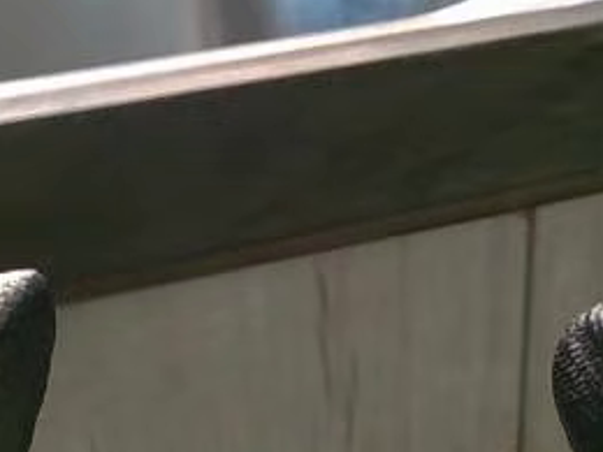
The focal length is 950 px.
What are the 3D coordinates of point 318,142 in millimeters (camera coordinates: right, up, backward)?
(7, 35, -397)

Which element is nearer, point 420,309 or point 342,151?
point 342,151

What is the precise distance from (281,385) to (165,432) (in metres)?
0.062

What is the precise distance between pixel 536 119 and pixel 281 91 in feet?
0.398

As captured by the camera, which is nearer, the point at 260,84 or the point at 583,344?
the point at 583,344

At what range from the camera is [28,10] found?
2.666 feet

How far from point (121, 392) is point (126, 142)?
0.134m

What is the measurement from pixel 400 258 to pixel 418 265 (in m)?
0.011

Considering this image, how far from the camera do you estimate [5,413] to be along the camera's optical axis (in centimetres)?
8.4

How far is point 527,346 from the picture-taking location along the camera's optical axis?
505mm

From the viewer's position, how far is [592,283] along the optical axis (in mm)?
499

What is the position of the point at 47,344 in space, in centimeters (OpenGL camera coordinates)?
(-2.8, -1.3, -10.2)

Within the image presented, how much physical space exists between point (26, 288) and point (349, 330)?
37.6cm

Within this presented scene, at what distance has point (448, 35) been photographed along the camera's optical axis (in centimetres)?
41.0

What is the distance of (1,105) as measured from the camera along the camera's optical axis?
372mm

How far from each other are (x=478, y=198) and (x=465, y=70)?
0.064 metres

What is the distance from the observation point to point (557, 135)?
43.3cm

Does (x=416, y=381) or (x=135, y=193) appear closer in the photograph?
(x=135, y=193)

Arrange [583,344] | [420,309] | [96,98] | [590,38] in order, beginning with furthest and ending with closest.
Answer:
[420,309], [590,38], [96,98], [583,344]

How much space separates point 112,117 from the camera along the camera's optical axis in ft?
1.198

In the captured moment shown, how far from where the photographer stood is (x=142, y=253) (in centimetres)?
39.6

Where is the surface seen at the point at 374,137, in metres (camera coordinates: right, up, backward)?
(0.030, 0.038, -0.404)

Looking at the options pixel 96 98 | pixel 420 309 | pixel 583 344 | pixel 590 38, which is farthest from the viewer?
pixel 420 309
